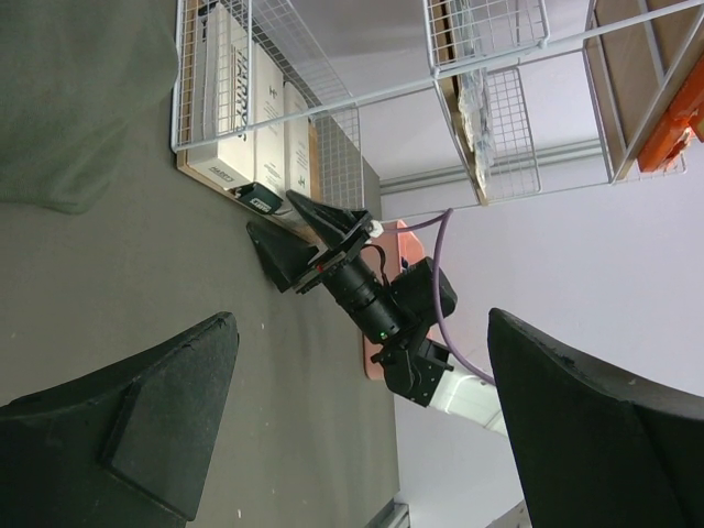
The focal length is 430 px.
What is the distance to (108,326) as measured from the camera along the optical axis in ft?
0.988

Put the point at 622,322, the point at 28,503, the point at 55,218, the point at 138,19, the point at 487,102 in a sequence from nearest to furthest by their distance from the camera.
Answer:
the point at 28,503
the point at 138,19
the point at 55,218
the point at 487,102
the point at 622,322

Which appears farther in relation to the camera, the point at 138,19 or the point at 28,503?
the point at 138,19

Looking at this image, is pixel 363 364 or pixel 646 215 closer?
pixel 363 364

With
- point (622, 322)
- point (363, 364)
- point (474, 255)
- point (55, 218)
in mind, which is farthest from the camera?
point (474, 255)

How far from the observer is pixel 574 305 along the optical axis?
0.881 meters

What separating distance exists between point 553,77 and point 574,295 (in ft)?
1.419

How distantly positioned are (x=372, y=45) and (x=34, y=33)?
0.505 metres

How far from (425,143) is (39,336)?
79.1cm

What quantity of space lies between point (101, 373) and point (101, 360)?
23.9 cm

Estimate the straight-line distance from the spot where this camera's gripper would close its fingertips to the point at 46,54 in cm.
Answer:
17.6

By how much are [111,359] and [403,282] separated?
302 mm

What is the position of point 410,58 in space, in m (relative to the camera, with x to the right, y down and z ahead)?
(0.079, -0.307, 0.638)

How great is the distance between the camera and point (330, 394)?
24.83 inches

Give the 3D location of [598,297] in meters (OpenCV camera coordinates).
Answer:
(0.490, 0.067, 0.866)

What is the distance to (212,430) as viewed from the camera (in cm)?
12.6

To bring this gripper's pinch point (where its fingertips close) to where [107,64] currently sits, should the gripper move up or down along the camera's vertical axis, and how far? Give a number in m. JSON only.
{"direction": "up", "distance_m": 0.119}

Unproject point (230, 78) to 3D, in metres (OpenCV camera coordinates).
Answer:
(-0.119, -0.174, 0.400)

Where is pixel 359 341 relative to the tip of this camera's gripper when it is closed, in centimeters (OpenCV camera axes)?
(0.2, 11.9, 62.7)

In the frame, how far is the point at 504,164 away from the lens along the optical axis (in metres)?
0.978

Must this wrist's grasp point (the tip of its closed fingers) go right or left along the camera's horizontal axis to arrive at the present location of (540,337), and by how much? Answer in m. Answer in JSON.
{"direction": "right", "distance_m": 0.047}

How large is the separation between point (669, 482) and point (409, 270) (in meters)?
0.440

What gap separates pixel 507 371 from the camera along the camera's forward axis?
0.416 feet

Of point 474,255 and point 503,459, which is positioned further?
point 474,255

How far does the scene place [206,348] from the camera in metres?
0.121

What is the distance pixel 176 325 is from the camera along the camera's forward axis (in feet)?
1.192

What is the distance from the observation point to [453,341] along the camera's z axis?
955 millimetres
